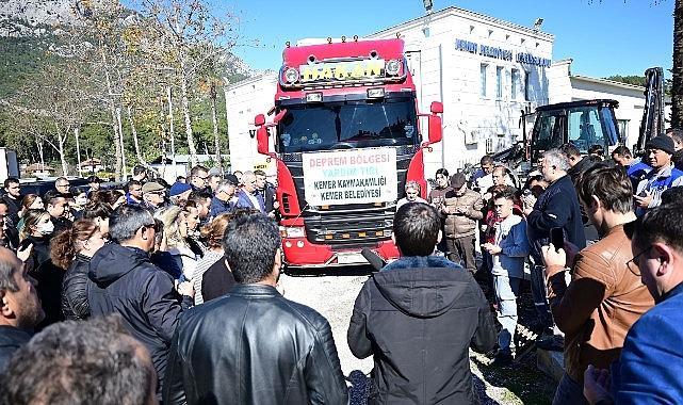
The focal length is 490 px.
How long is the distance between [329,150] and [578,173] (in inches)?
159

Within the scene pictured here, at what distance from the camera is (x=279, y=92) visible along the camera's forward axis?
8.27m

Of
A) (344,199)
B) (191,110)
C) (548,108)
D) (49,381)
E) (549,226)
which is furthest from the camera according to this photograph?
(191,110)

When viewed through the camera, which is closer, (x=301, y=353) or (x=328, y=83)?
(x=301, y=353)

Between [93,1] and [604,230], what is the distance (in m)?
25.2

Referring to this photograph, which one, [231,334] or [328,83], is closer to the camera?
[231,334]

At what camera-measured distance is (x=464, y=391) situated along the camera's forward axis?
251cm

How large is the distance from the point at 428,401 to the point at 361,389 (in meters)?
2.36

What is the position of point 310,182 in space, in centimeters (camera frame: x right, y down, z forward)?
(-51, -32, 805)

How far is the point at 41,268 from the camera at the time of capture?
13.6ft

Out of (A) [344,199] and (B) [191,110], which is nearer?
(A) [344,199]

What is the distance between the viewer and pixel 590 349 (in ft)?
7.85

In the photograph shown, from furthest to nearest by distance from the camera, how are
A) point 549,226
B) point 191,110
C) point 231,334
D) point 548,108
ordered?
point 191,110 > point 548,108 > point 549,226 > point 231,334

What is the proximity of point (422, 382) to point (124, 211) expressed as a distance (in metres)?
2.35

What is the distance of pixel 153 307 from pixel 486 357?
3.56 m

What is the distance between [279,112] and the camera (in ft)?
27.1

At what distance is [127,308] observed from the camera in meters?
2.97

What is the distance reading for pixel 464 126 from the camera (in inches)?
902

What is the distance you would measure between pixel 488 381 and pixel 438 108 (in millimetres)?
4854

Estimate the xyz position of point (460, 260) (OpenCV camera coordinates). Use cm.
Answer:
(181, 88, 742)

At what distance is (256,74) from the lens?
32469mm

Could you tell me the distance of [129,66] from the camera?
952 inches

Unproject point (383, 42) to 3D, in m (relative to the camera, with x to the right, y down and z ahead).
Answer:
(0.71, -2.74, 8.37)
